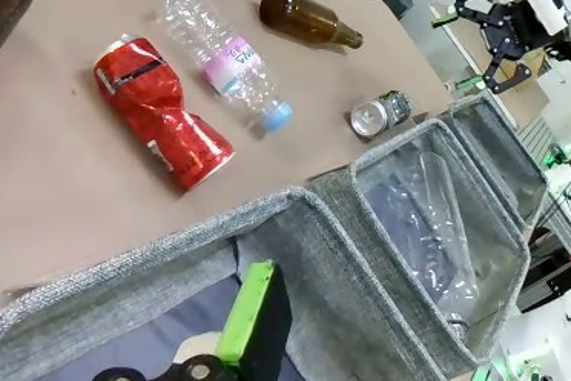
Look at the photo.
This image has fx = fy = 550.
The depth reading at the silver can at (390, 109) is 74.6cm.
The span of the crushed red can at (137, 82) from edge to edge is 5.0cm.
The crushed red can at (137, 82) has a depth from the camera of 40.0cm.
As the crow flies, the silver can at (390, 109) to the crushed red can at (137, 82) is 40.4cm.
